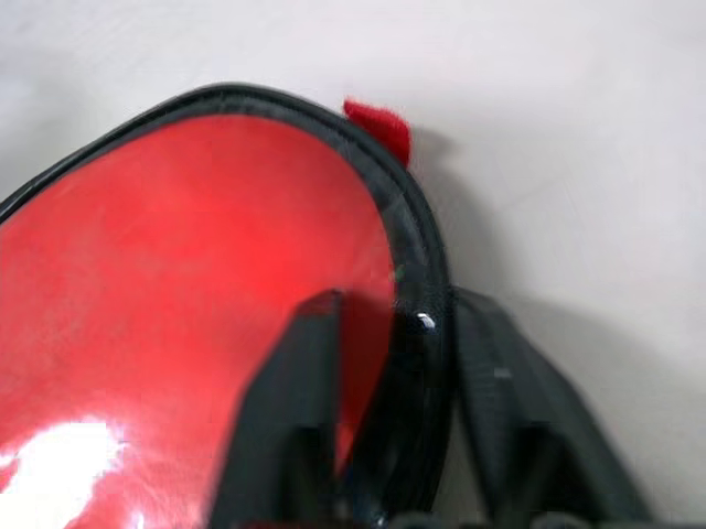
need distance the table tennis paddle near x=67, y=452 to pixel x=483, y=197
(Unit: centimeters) 13.1 centimeters
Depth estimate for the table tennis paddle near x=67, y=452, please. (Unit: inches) 4.3 inches
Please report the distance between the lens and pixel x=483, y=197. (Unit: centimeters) 12.8 centimeters
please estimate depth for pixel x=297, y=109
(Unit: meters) 0.131 meters
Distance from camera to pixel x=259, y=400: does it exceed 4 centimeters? yes
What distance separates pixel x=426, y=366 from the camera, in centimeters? 8.6 centimeters
